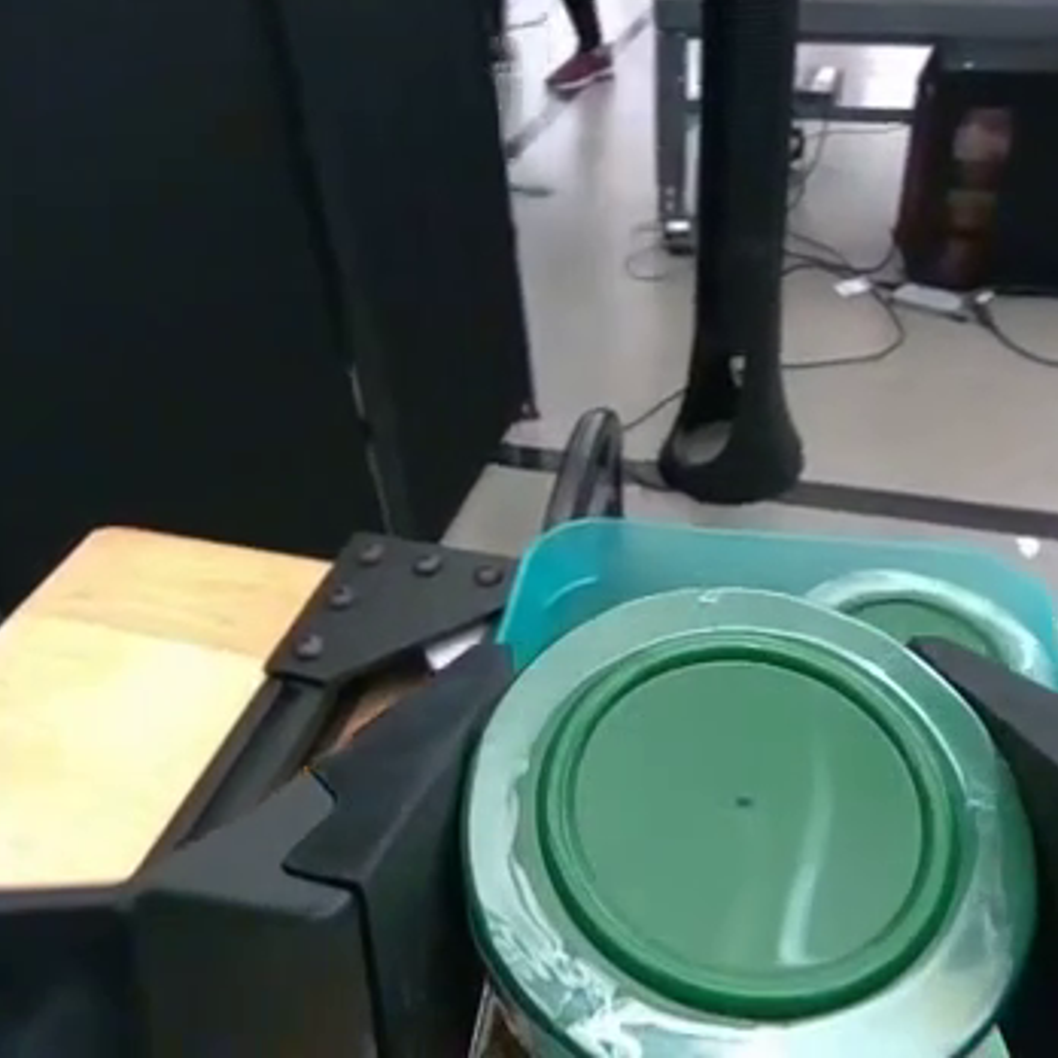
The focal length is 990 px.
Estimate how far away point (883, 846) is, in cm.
7.3
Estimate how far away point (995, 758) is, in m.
0.08
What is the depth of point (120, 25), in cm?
84.8
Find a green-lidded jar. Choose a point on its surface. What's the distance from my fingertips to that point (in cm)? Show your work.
Where the fingertips would meet: pixel (695, 692), depth ≈ 11.0 cm
Green-lidded jar: pixel (755, 858), depth ≈ 7.2 cm
Ahead = object depth − fingertip depth = 7.2 − 11.0 = -3.8 cm
Right of the fingertips ≈ 0.1 cm
Down from the fingertips ≈ 0.6 cm
Straight-line distance = √(ahead² + right² + down²) = √((-3.8)² + 0.1² + 0.6²) = 3.8 cm
